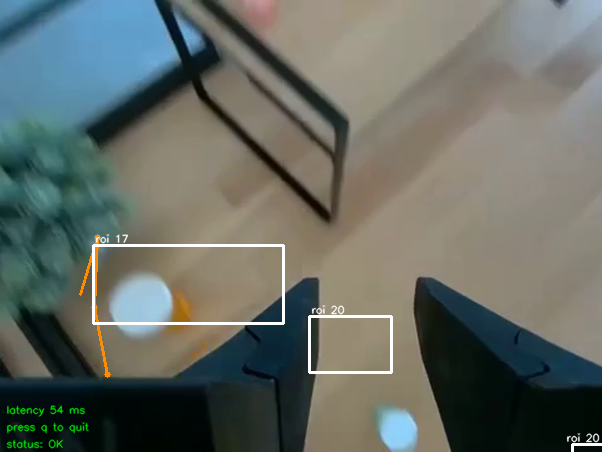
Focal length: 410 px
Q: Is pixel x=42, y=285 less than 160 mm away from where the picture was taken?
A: no
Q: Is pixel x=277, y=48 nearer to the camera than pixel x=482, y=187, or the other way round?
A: Going with pixel x=277, y=48.
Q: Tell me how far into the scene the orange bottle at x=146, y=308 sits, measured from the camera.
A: It's roughly 312 mm from the lens.
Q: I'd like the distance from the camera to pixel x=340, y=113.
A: Roughly 228 mm from the viewpoint.
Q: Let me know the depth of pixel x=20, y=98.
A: Roughly 471 mm from the viewpoint.
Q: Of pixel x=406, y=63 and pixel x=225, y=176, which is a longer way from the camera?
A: Pixel x=225, y=176 is farther.
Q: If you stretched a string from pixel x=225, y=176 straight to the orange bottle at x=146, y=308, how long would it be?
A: About 159 mm.
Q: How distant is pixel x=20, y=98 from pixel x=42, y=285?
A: Roughly 289 mm in a straight line.
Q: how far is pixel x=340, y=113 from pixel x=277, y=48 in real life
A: Estimated: 90 mm.
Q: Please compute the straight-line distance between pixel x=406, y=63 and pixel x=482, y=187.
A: approx 185 mm
